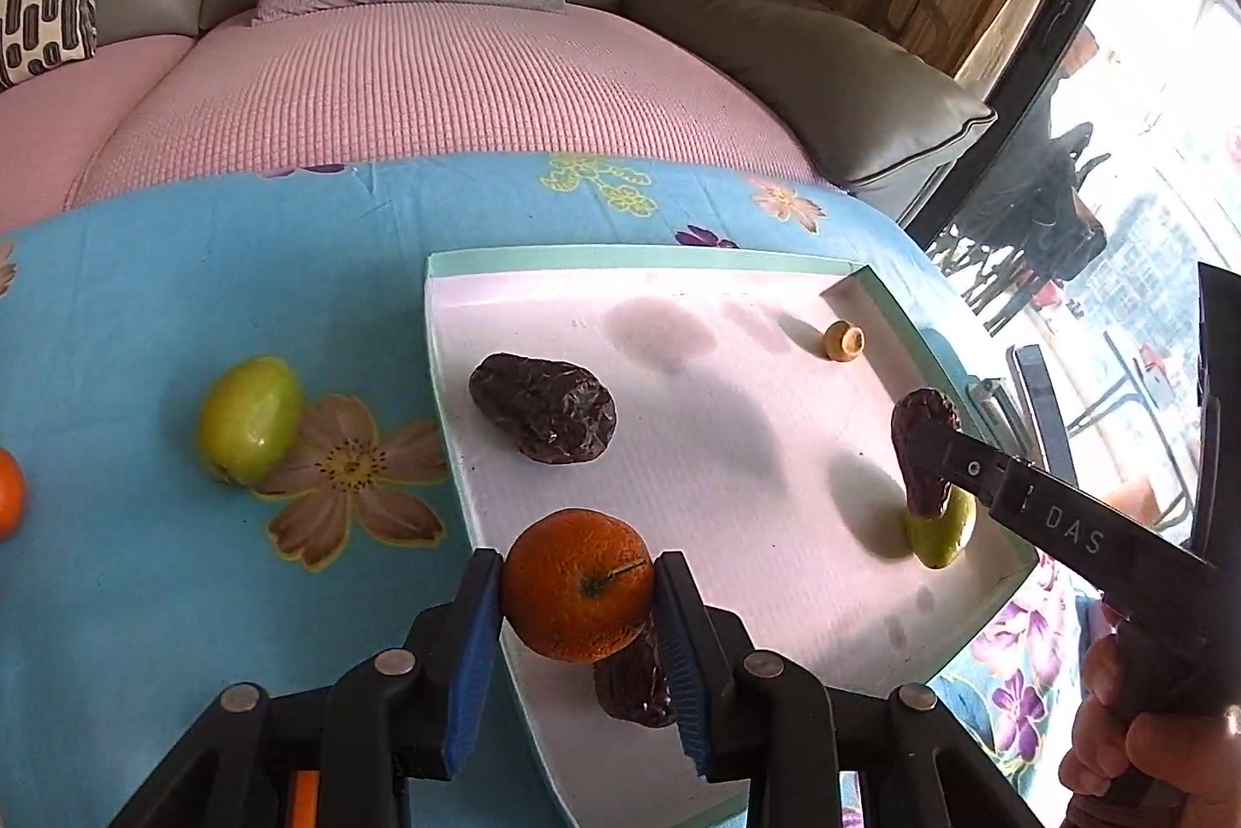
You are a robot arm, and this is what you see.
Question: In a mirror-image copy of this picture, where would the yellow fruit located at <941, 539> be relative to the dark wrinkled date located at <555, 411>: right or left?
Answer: Left

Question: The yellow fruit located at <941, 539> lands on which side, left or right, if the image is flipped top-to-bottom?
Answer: Right

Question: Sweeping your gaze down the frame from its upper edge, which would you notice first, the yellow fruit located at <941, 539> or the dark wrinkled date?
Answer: The dark wrinkled date

